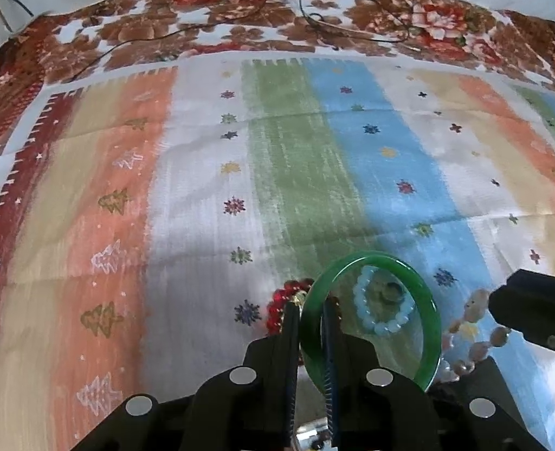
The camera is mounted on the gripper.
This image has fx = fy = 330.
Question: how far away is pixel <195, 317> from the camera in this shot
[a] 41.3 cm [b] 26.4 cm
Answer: b

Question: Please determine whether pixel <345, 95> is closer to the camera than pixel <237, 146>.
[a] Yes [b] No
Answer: b

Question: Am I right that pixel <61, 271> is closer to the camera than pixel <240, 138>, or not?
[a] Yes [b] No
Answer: a

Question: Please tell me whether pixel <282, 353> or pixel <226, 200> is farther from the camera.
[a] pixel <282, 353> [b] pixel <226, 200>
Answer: b

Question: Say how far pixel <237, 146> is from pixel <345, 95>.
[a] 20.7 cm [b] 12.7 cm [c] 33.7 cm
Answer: a

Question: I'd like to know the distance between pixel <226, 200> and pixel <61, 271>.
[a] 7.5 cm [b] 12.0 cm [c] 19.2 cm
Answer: c

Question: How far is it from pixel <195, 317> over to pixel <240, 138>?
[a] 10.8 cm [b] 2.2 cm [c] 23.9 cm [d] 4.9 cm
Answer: c

